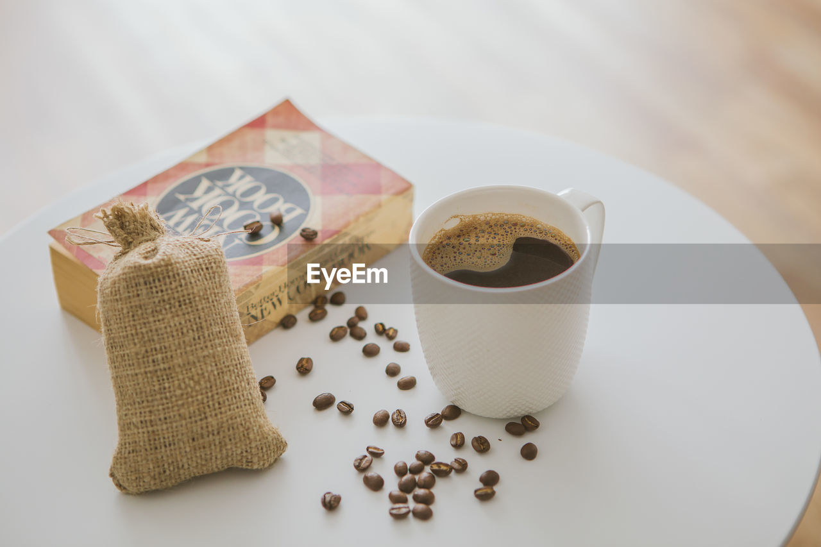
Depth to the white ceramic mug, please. 49.4 cm
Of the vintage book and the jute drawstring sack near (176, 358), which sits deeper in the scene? The vintage book
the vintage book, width 10.8 cm
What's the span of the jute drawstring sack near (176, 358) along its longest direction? 12.0 cm
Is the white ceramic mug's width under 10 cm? Yep
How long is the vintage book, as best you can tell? 20.1 cm
